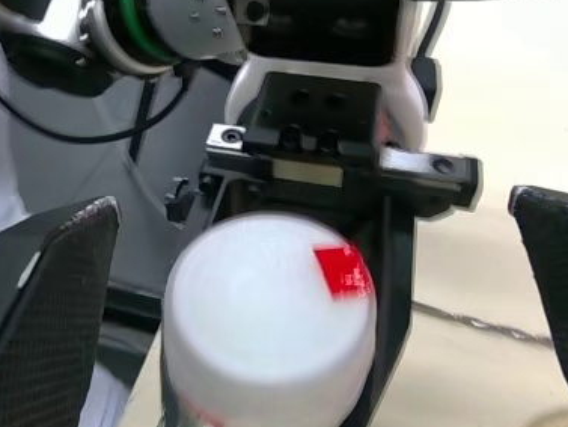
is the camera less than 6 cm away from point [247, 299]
nope

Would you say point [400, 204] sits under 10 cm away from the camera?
nope

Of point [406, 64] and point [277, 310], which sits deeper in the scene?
point [406, 64]

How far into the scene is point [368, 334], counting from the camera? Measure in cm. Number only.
10.7

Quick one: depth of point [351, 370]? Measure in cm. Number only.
10.4

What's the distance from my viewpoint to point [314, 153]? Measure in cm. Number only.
15.8

